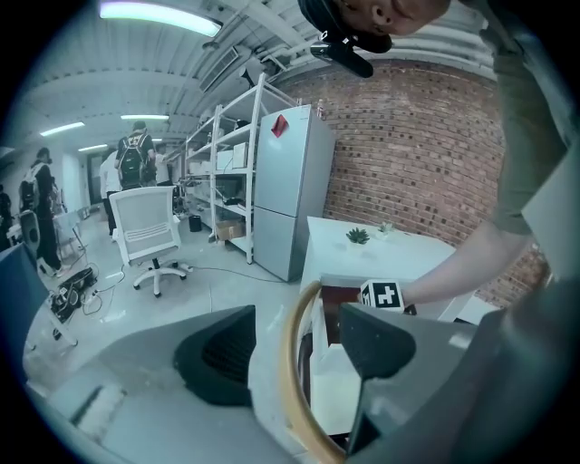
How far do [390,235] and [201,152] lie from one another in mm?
3011

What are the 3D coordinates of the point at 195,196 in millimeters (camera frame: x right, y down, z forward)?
(-1820, -717, 2188)

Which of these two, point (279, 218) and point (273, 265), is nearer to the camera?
point (279, 218)

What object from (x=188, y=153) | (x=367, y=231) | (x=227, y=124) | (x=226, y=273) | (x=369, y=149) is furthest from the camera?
(x=188, y=153)

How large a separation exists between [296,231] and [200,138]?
2.787 metres

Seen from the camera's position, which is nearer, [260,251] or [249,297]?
[249,297]

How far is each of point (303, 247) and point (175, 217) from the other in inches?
46.51

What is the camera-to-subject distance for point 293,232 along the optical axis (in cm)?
105.4

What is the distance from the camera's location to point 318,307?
0.399 meters

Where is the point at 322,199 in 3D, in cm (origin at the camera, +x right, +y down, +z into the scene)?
(28.6, -33.8, 128.9)

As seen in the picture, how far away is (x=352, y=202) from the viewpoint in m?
1.246

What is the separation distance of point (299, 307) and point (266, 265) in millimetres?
1106

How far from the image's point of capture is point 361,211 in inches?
47.94

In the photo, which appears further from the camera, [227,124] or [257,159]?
[227,124]

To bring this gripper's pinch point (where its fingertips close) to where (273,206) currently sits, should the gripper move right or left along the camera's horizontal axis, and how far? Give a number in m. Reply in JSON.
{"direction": "left", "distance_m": 0.170}

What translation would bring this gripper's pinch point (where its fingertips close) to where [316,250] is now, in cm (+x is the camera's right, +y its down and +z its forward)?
(6.9, -0.2, 32.0)

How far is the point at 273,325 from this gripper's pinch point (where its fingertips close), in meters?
0.938

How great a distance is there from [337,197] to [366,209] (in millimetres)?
315

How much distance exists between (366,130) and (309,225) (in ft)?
3.645

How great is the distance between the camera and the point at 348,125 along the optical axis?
1.054 metres

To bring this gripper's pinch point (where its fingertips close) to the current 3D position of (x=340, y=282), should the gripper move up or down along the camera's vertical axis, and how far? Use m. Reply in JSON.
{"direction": "down", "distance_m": 0.068}

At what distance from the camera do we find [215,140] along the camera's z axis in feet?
4.753

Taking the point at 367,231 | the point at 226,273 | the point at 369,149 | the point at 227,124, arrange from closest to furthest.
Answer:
1. the point at 367,231
2. the point at 369,149
3. the point at 226,273
4. the point at 227,124

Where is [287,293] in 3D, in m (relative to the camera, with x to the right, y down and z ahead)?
(-0.043, 0.511, 1.131)

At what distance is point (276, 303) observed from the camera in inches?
40.23

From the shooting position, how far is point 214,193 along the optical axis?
1.689 metres

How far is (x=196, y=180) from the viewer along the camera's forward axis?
2.099 meters
